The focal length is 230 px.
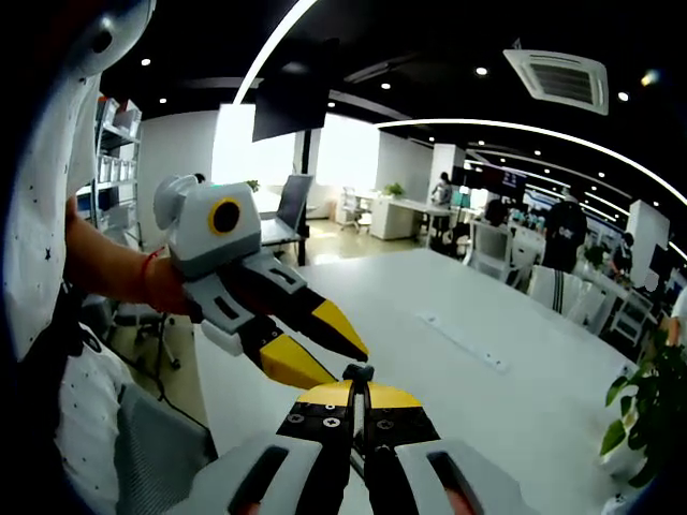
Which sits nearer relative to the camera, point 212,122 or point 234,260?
point 234,260

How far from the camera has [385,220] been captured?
12.876ft

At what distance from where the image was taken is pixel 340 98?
3.316m

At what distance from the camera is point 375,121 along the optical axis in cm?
463.3

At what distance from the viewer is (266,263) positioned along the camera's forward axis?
17.6 centimetres

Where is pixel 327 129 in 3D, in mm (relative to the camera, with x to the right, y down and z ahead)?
(-573, -3141, 4219)

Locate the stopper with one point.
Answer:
(356, 373)

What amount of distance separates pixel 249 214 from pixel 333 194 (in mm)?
5108

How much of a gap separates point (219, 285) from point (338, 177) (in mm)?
5184

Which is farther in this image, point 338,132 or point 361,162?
point 361,162

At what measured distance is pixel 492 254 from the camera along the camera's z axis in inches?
71.86

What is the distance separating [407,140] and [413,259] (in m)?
5.766

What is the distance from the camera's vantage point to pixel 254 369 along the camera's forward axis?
0.391 meters

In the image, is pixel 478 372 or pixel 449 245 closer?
pixel 478 372

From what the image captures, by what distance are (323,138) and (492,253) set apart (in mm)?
4132

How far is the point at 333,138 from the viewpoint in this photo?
4379 millimetres

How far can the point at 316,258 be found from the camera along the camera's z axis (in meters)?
2.998

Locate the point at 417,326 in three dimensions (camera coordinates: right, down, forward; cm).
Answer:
(16.9, 14.3, 58.7)
